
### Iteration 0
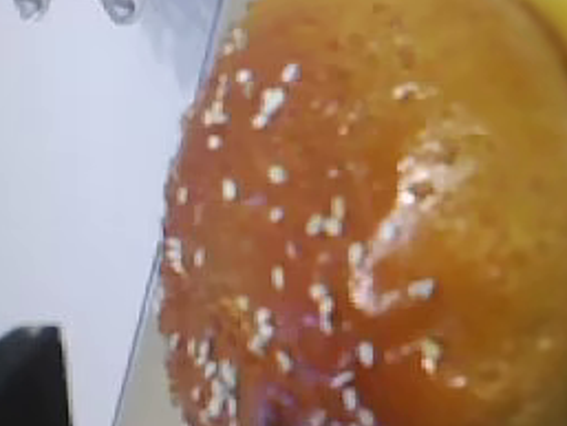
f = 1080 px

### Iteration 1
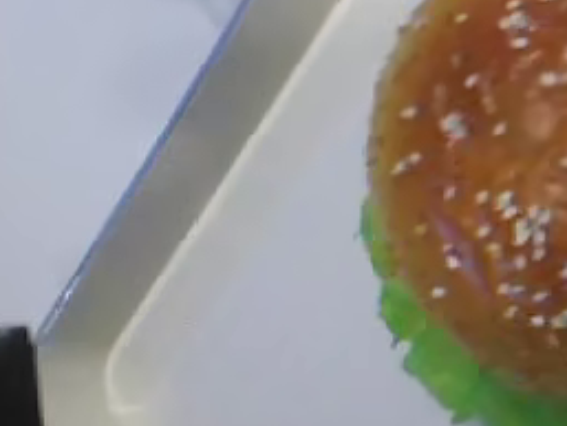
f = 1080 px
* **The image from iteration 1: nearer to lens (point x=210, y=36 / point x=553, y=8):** point x=553, y=8
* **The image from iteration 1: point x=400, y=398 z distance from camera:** 11.6 inches
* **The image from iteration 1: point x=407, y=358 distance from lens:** 10.7 inches
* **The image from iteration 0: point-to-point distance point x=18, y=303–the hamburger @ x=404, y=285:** 16.2 inches
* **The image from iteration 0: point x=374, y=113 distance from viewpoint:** 4.7 inches
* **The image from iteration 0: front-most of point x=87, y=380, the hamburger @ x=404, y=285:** the hamburger @ x=404, y=285
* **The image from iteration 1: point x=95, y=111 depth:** 15.0 inches
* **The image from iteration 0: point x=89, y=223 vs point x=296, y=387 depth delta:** 11.5 inches
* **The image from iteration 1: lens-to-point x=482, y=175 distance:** 7.5 inches
